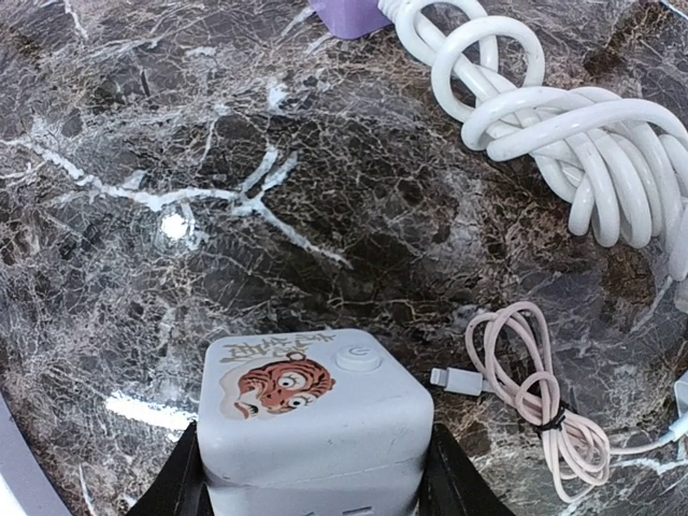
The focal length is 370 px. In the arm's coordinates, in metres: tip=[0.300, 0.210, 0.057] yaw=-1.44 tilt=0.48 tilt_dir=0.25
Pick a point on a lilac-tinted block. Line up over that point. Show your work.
Lilac-tinted block: at (349, 18)
Spot straight below the gripper: (335, 445)
Offset right in the picture ≈ 0.006 m
Offset up in the picture ≈ 0.150 m
Picture right, in the arm's axes = (cos(yaw), sin(yaw)) = (cos(-1.44), sin(-1.44)) = (0.130, -0.991)
Picture up, in the arm's axes = (-sin(yaw), cos(yaw)) = (0.991, 0.130)
Move = offset right × picture right + offset up × picture up = 0.006 × (0.130, -0.991) + 0.150 × (0.991, 0.130) = (0.149, 0.014) m
New position = tip + move = (0.300, 0.210) + (0.149, 0.014) = (0.449, 0.224) m
Length of the move = √(0.149² + 0.014²) = 0.150 m
Lined up before the move (within 0.02 m)? 0.150 ≥ 0.02, so no
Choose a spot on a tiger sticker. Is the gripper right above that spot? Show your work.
Tiger sticker: at (266, 387)
Spot straight below the gripper: (335, 445)
Offset right in the picture ≈ -0.015 m
Offset up in the picture ≈ 0.022 m
Picture right, in the arm's axes = (cos(yaw), sin(yaw)) = (cos(-1.44), sin(-1.44)) = (0.130, -0.991)
Picture up, in the arm's axes = (-sin(yaw), cos(yaw)) = (0.991, 0.130)
Move = offset right × picture right + offset up × picture up = -0.015 × (0.130, -0.991) + 0.022 × (0.991, 0.130) = (0.020, 0.018) m
New position = tip + move = (0.300, 0.210) + (0.020, 0.018) = (0.320, 0.228) m
Length of the move = √(0.020² + 0.018²) = 0.027 m
Lined up (within 0.02 m)? 0.027 ≥ 0.02, so no
